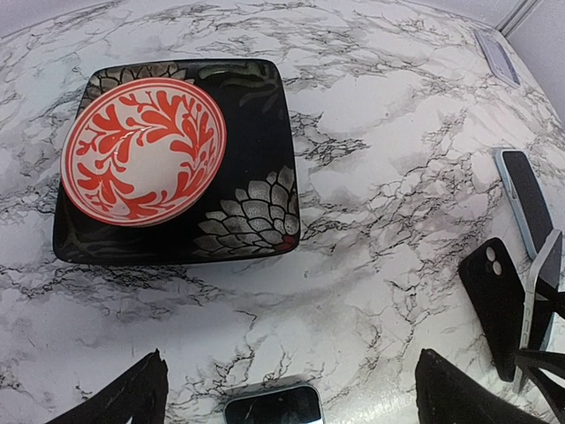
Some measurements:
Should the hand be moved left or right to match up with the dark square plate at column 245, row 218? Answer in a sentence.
Relative to the gripper, the dark square plate is on the left.
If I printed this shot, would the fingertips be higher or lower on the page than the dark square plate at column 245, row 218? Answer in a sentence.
The fingertips are lower in the shot.
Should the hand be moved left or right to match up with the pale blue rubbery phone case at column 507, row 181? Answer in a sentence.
Relative to the gripper, the pale blue rubbery phone case at column 507, row 181 is on the right.
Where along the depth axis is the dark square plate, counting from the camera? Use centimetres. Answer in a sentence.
In camera coordinates, the dark square plate has a depth of 22.4 centimetres.
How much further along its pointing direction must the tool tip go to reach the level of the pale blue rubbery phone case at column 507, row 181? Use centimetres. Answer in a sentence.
The fingertips would draw even with the pale blue rubbery phone case at column 507, row 181 after a forward move of 23.5 centimetres.
